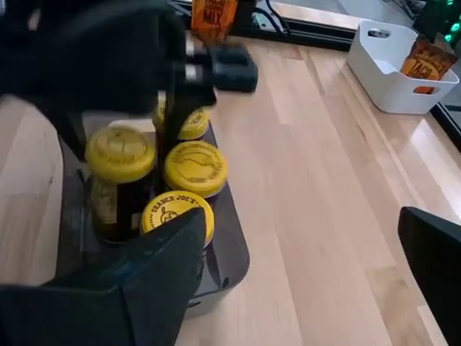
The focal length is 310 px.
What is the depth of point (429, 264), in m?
0.090
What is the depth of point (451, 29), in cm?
344.7
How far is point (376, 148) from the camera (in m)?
0.506
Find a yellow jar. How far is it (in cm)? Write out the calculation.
Pixel: (194, 166)
Edge pixels: (165, 159), (227, 175)
Size in the image = √((227 - 165)² + (175 - 159)²) = 64 px
True size ≈ 4.9 cm
Depth = focal length · true size / size in the image = 310 · 4.9 / 64 = 23.7 cm
